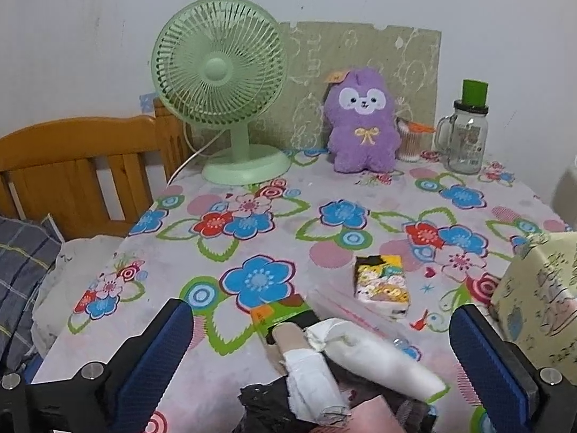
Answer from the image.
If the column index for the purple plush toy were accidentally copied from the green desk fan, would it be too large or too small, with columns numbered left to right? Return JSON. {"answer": "too small"}
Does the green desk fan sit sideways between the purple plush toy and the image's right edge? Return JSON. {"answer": "no"}
